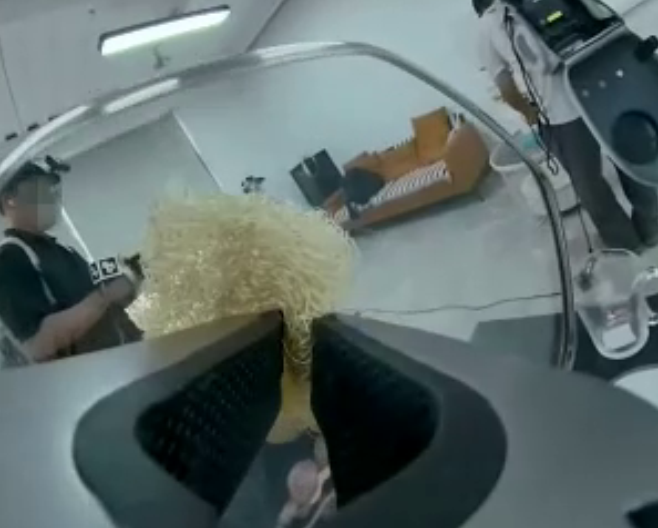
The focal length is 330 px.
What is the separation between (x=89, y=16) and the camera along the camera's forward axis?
1605 mm

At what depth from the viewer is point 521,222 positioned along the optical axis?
2005 mm

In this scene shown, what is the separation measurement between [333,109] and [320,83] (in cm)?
34.0

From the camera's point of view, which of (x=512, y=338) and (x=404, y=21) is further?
(x=404, y=21)

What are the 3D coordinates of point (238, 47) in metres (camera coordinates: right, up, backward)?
(-1.143, 2.650, -3.485)

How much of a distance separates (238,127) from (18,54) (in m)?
2.813

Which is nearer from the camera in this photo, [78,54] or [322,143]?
[78,54]

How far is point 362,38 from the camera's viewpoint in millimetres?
2701

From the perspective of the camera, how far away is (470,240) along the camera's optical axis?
2.255 metres

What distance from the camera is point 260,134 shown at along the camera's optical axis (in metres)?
4.252

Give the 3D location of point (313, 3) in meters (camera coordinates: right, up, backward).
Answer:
(-0.120, 2.583, -2.683)

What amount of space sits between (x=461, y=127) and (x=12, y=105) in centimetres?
395.1

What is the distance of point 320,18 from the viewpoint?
2772mm

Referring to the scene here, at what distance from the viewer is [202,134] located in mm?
3816

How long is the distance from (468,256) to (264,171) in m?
3.008

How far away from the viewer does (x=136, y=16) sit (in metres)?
1.941

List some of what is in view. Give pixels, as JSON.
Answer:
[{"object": "frizzy yellow scrubber", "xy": [238, 256]}]

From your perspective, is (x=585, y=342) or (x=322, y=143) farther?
(x=322, y=143)
